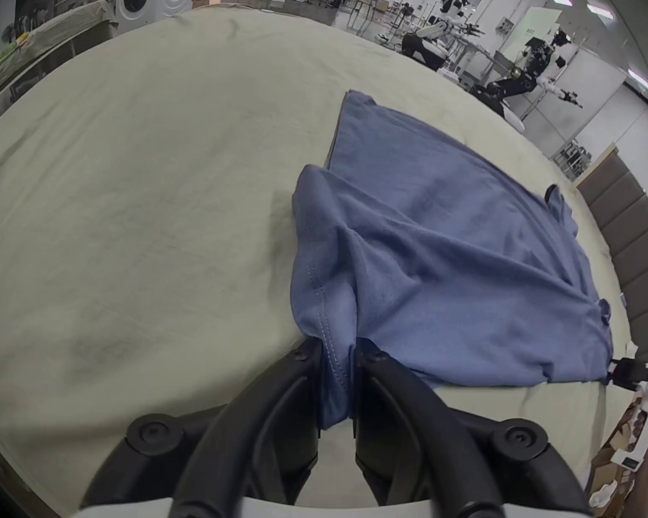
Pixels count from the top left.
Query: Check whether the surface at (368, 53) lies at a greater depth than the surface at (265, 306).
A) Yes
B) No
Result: A) Yes
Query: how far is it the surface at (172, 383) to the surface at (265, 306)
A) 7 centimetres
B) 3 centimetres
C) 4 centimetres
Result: A) 7 centimetres
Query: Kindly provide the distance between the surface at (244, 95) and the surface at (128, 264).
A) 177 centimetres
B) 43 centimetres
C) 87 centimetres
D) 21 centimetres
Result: D) 21 centimetres
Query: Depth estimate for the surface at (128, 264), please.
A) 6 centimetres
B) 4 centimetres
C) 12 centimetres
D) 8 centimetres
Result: C) 12 centimetres
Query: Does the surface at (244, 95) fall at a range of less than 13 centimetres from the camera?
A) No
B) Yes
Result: A) No
